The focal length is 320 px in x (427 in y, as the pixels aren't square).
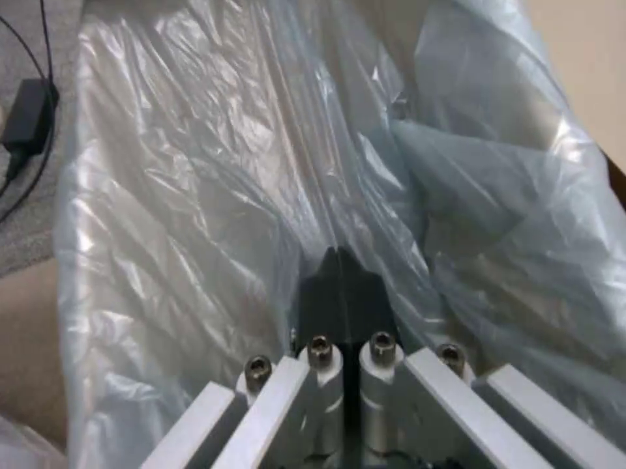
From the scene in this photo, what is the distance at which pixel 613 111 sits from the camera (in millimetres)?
284

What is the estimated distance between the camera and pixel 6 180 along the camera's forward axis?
553mm

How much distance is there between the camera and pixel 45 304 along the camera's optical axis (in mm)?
470

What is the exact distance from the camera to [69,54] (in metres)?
0.69

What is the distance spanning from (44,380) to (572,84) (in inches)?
27.05

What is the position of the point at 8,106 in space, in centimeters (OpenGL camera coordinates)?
(-61.6, 19.8, -63.2)

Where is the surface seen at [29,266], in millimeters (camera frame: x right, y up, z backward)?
(-452, -36, -497)

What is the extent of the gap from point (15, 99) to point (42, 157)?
0.11 metres

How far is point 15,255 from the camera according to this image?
50.8 cm

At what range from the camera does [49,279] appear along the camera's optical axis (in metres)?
0.48

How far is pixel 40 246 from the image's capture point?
0.51 m

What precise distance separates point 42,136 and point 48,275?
0.23 metres

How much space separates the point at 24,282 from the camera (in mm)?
484

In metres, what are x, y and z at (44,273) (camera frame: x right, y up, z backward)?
(-0.420, -0.043, -0.488)

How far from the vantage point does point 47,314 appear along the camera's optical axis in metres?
0.46
